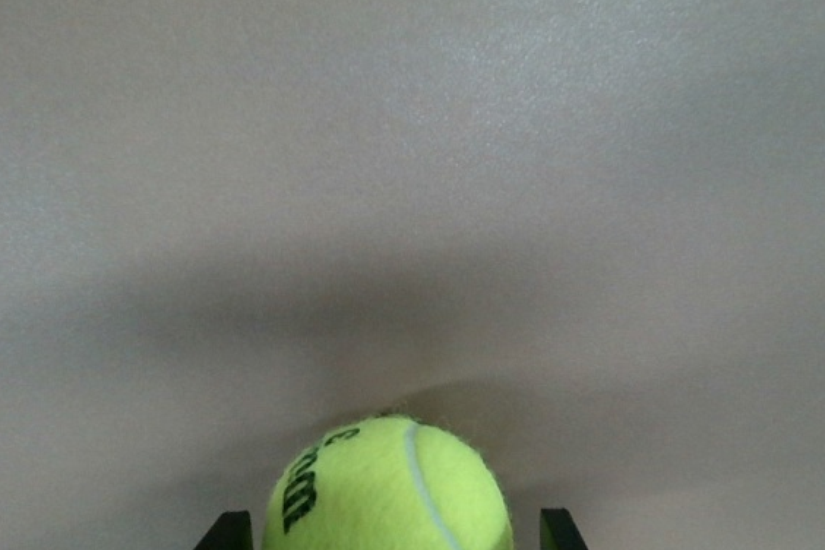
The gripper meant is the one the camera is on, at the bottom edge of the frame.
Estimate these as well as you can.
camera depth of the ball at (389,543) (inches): 5
